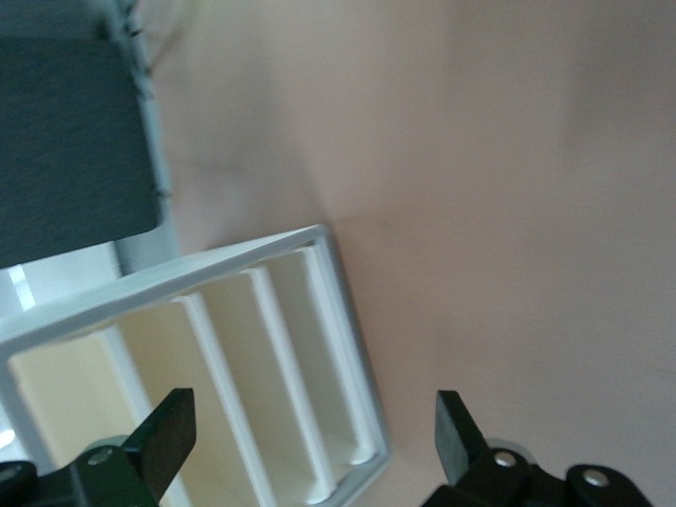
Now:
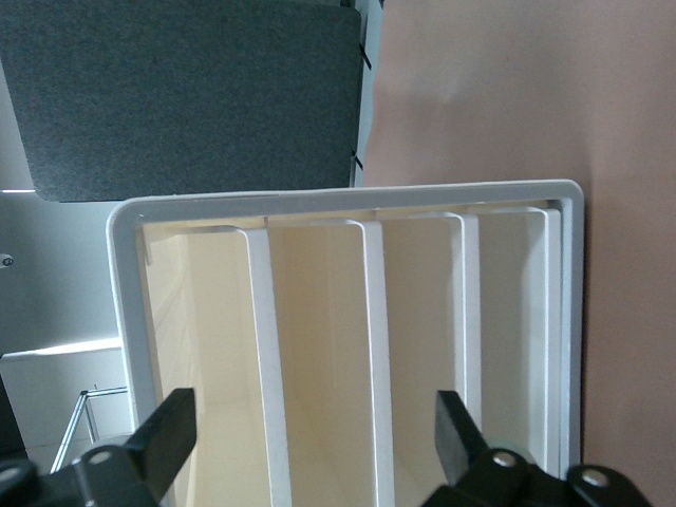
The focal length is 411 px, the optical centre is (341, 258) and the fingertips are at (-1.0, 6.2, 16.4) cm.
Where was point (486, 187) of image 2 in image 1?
[264, 246]
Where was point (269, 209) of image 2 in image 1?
[113, 312]
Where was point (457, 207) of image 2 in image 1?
[249, 265]
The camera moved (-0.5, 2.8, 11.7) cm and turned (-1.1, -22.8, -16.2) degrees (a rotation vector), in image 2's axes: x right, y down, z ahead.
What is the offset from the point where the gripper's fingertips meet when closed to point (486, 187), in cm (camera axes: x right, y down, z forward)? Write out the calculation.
Same point in image 1: (264, 246)
Lens distortion: small
With the camera's turn undone = (264, 246) rotated by (1.1, 22.8, 16.2) degrees = (435, 240)
Shift in y = 240 - 187 = 53 px
Pixels from centre = 240 - 258 = -18 px
Depth = (focal length * move down - pixels from centre * move ahead) / shift = (411 * 2.8 - (-18) * 11.7) / 53 = (1150.8 - (-210.6)) / 53 = 1361.4 / 53 = 25.7 cm
Right of the camera = (x - centre x) * depth / focal length = (486 - 341) * 25.7 / 411 = 9.1 cm
Down from the camera = (y - centre y) * depth / focal length = (187 - 258) * 25.7 / 411 = -4.4 cm
Offset = (right, down, depth) - fingertips = (9.1, -4.4, 25.7) - (-1.0, 6.2, 16.4) = (10.1, -10.6, 9.3) cm
Between the fingers? no
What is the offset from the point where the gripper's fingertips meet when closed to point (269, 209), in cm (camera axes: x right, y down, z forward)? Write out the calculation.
Same point in image 1: (113, 312)
Lens distortion: small
With the camera's turn undone = (113, 312) rotated by (1.1, 22.8, 16.2) degrees = (291, 262)
Shift in y = 262 - 209 = 53 px
Pixels from centre = 262 - 258 = 4 px
Depth = (focal length * move down - pixels from centre * move ahead) / shift = (411 * 2.8 - 4 * 11.7) / 53 = (1150.8 - 46.8) / 53 = 1104 / 53 = 20.8 cm
Right of the camera = (x - centre x) * depth / focal length = (269 - 341) * 20.8 / 411 = -3.6 cm
Down from the camera = (y - centre y) * depth / focal length = (209 - 258) * 20.8 / 411 = -2.5 cm
Offset = (right, down, depth) - fingertips = (-3.6, -2.5, 20.8) - (-1.0, 6.2, 16.4) = (-2.6, -8.7, 4.4) cm
Between the fingers? no
